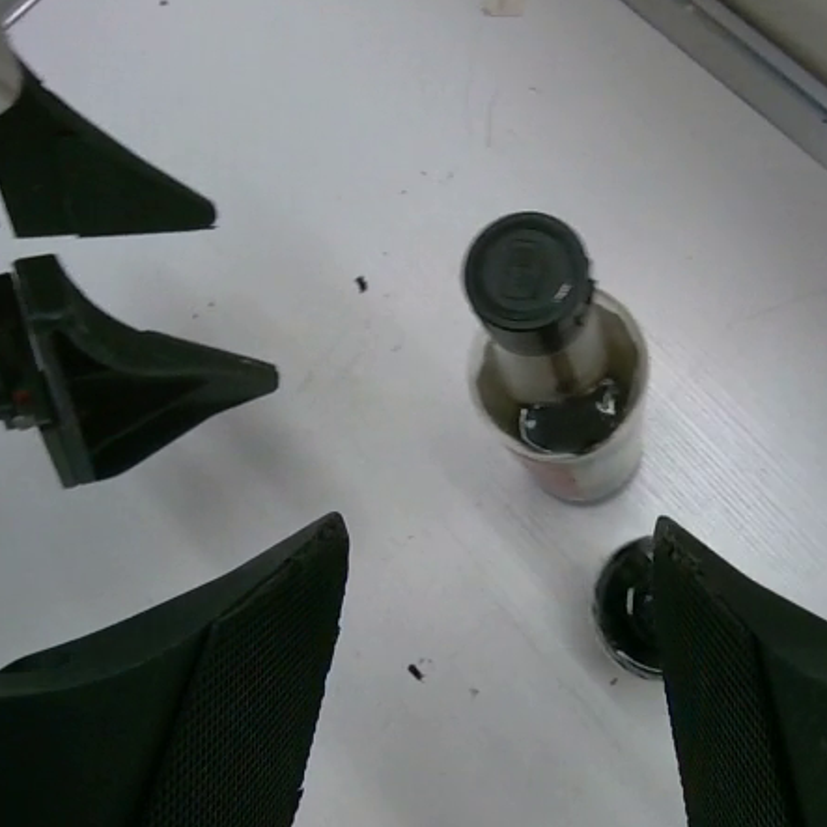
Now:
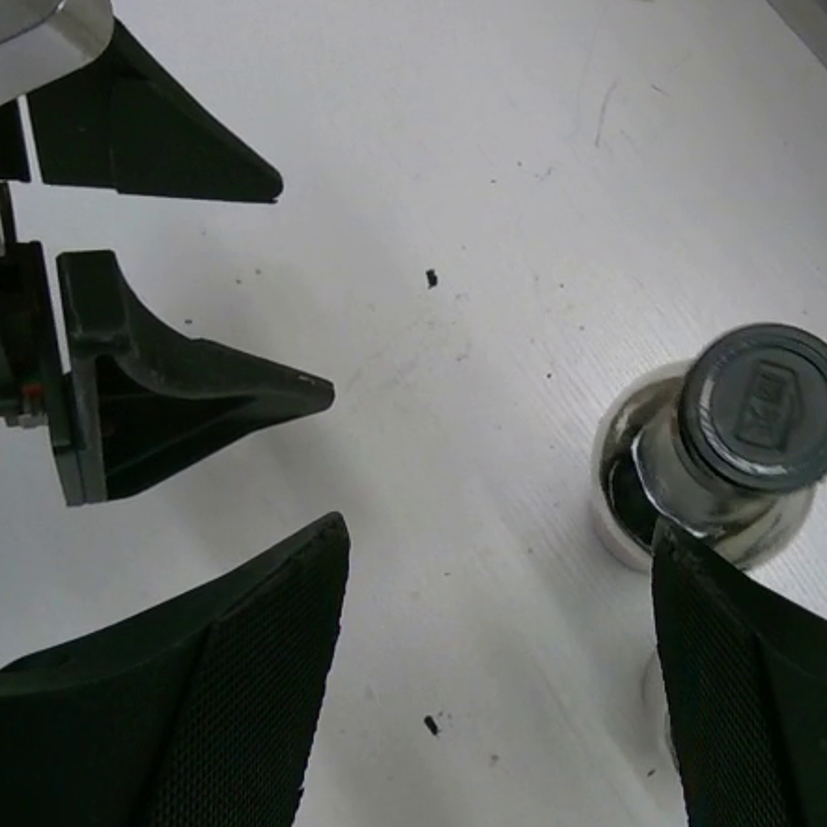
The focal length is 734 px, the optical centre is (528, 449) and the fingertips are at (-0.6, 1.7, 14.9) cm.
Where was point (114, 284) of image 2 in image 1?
[59, 279]
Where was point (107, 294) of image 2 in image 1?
[54, 286]
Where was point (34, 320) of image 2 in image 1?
[13, 331]
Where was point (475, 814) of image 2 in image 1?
[464, 745]
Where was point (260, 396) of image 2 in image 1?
[209, 378]
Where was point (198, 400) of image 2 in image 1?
[152, 378]
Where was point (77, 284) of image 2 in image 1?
[31, 282]
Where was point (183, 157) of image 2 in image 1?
[127, 200]
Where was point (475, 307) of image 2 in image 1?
[402, 303]
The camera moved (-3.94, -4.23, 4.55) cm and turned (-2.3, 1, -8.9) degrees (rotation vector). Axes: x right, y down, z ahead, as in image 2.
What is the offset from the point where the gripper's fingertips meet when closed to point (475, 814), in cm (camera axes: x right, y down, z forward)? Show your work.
In image 1: (464, 745)
Lens distortion: small
Corrected for the turn = (464, 745) rotated by (2.3, -1, 8.9) degrees = (410, 698)
Shift in y = 698 - 814 = -116 px
Pixels from centre = 698 - 449 = 249 px
Depth = (focal length * move down - pixels from centre * move ahead) / shift = (734 * (-4.23) - 249 * 4.55) / (-116) = (-3104.82 - 1132.95) / (-116) = -4237.77 / (-116) = 36.5 cm
Right of the camera ~ -2.7 cm
Down from the camera ~ 18.3 cm
Offset = (right, down, depth) - fingertips = (-2.7, 18.3, 36.5) - (-0.6, 1.7, 14.9) = (-2.1, 16.6, 21.6) cm
If I closed now, would that point be between the fingertips? no
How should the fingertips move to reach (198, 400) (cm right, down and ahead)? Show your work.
In image 1: (152, 378)
Lens distortion: small
Corrected for the turn = (152, 378) rotated by (2.3, -1, 8.9) degrees = (151, 288)
Shift in y = 288 - 400 = -112 px
Pixels from centre = 288 - 449 = -161 px
Depth = (focal length * move down - pixels from centre * move ahead) / shift = (734 * (-4.23) - (-161) * 4.55) / (-112) = (-3104.82 - (-732.55)) / (-112) = -2372.27 / (-112) = 21.2 cm
Right of the camera = (x - centre x) * depth / focal length = (198 - 528) * 21.2 / 734 = -9.5 cm
Down from the camera = (y - centre y) * depth / focal length = (400 - 449) * 21.2 / 734 = -1.4 cm
Offset = (right, down, depth) - fingertips = (-9.5, -1.4, 21.2) - (-0.6, 1.7, 14.9) = (-8.9, -3.1, 6.3) cm
If I closed now, would that point be between the fingertips? no
